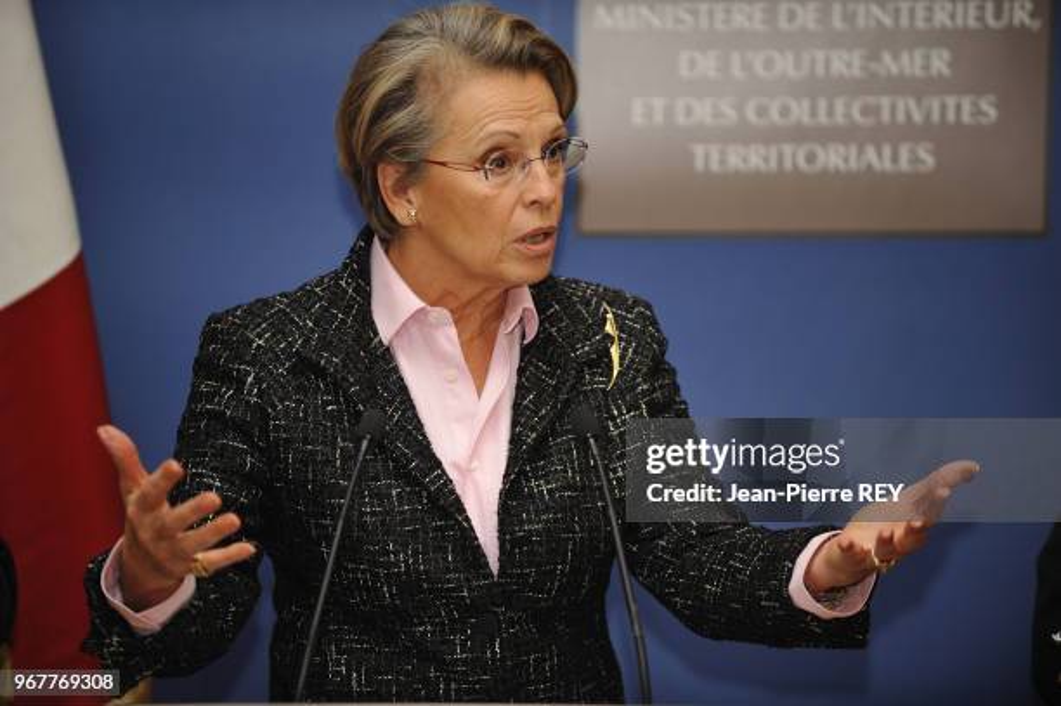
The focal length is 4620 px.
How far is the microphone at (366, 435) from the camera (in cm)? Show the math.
Opposite edges: (375, 409), (293, 698)
True size across the view ≈ 24.6 cm
Size in pixels = √((375 − 293)² + (698 − 409)²) = 300 px
Depth = focal length × true size ÷ size in pixels = 4620 × 24.6 ÷ 300 = 378.8 cm
